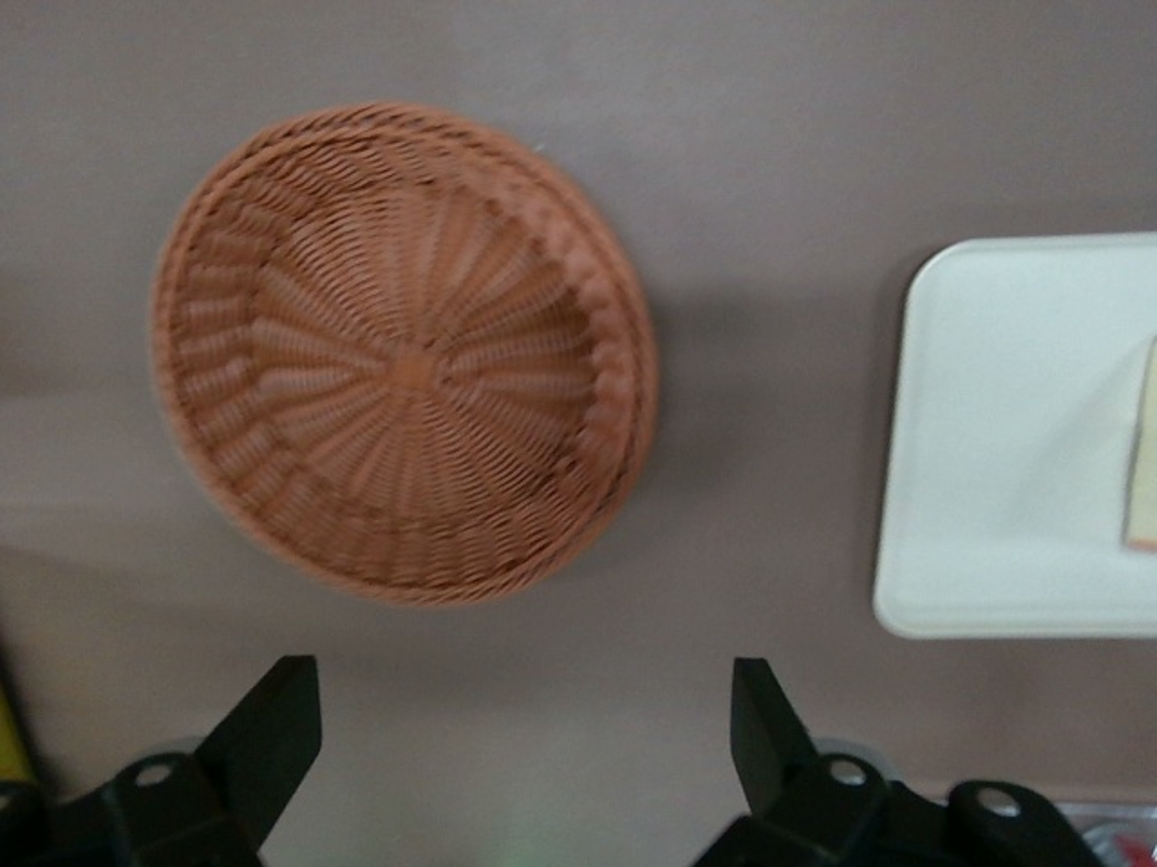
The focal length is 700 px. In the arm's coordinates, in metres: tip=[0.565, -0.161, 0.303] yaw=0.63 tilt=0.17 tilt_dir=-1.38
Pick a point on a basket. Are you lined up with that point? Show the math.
Basket: pixel (409, 351)
Spot straight below the gripper: (593, 384)
Offset right in the image ≈ -0.117 m
Offset up in the image ≈ 0.018 m
Image right, in the arm's axes = (cos(yaw), sin(yaw)) = (cos(0.63), sin(0.63)) = (0.808, 0.589)
Image up, in the arm's axes = (-sin(yaw), cos(yaw)) = (-0.589, 0.808)
Move = offset right * image right + offset up * image up = -0.117 * (0.808, 0.589) + 0.018 * (-0.589, 0.808) = (-0.105, -0.054) m
Goal = tip + move = (0.565, -0.161) + (-0.105, -0.054) = (0.460, -0.215) m
Length of the move = sqrt((-0.105)^2 + (-0.054)^2) = 0.118 m
Lined up (within 0.02 m)? 0.118 >= 0.02, so no
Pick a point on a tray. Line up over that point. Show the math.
Tray: pixel (1013, 434)
Spot straight below the gripper: (593, 384)
Offset right in the image ≈ 0.264 m
Offset up in the image ≈ -0.037 m
Image right, in the arm's axes = (cos(yaw), sin(yaw)) = (cos(0.63), sin(0.63)) = (0.808, 0.589)
Image up, in the arm's axes = (-sin(yaw), cos(yaw)) = (-0.589, 0.808)
Move = offset right * image right + offset up * image up = 0.264 * (0.808, 0.589) + (-0.037) * (-0.589, 0.808) = (0.235, 0.126) m
Goal = tip + move = (0.565, -0.161) + (0.235, 0.126) = (0.800, -0.035) m
Length of the move = sqrt(0.235^2 + 0.126^2) = 0.267 m
Lined up to begin with (within 0.02 m)? 0.267 >= 0.02, so no
